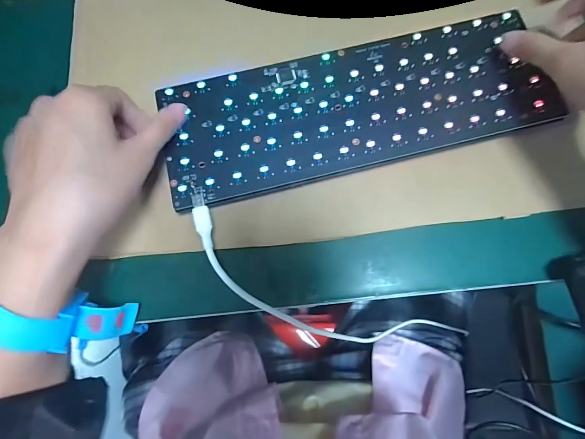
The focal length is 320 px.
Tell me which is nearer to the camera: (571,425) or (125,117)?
(125,117)

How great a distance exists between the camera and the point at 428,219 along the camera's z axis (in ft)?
0.761

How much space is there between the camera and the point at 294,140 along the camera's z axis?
226mm

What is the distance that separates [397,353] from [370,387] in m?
0.079

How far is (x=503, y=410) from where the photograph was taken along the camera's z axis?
20.65 inches

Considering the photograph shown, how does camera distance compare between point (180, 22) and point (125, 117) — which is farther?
point (180, 22)

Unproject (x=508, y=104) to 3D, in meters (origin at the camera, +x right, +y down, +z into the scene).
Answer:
(0.154, -0.082, 0.226)

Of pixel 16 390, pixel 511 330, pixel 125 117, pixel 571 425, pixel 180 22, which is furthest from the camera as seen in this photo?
pixel 511 330

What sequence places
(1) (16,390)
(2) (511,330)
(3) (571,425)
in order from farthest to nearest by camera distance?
1. (2) (511,330)
2. (3) (571,425)
3. (1) (16,390)

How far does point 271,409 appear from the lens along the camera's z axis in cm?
23.8

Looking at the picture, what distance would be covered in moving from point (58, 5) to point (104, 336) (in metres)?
0.287

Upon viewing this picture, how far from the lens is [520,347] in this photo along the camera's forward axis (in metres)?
0.505

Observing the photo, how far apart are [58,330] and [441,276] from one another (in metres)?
0.237

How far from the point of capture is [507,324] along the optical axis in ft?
1.717

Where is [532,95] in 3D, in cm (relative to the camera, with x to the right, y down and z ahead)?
(17.2, -8.9, 22.7)

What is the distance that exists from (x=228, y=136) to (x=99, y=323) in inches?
5.68

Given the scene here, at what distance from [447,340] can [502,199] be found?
0.290 meters

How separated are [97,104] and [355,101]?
164 mm

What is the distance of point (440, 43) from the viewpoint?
0.241 meters

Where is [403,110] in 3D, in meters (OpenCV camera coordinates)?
(0.080, -0.078, 0.228)

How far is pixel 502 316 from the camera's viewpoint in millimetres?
529

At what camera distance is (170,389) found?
36.8 cm

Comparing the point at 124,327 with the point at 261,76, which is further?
the point at 261,76
